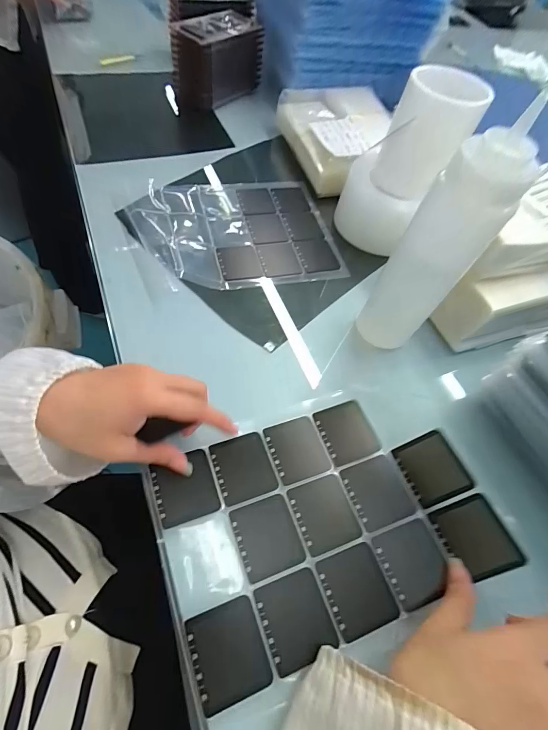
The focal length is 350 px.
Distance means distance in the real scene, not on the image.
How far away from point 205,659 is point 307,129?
637 millimetres

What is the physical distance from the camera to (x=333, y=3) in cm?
52.9

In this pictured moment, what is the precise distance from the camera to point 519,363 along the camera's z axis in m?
0.335

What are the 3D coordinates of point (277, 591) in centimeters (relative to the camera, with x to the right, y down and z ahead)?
(0.1, 17.5, 26.7)

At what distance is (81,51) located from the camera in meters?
0.767

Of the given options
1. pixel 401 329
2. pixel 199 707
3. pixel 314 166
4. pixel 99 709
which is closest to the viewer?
pixel 199 707

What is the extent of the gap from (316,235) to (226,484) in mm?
352

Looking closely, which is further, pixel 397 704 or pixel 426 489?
pixel 426 489

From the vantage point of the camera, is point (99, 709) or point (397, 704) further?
point (99, 709)

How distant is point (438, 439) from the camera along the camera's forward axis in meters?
0.324

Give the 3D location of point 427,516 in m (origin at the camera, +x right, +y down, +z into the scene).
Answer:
(0.129, 0.131, 0.308)

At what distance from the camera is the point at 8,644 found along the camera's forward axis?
223 mm

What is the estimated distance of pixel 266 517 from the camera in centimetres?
29.3

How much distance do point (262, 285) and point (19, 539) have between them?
0.361 metres

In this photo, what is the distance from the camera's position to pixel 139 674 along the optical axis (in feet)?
1.021

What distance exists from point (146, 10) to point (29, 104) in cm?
38.4

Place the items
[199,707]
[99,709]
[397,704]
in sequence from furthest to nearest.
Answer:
[99,709] → [199,707] → [397,704]

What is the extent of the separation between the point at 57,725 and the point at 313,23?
86.2cm

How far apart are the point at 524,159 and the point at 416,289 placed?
127 mm

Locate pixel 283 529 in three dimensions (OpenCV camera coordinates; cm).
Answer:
(0.6, 13.8, 29.1)

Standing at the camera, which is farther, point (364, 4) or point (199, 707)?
point (364, 4)

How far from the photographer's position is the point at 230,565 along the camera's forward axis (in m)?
0.269

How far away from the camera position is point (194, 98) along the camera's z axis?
2.099ft
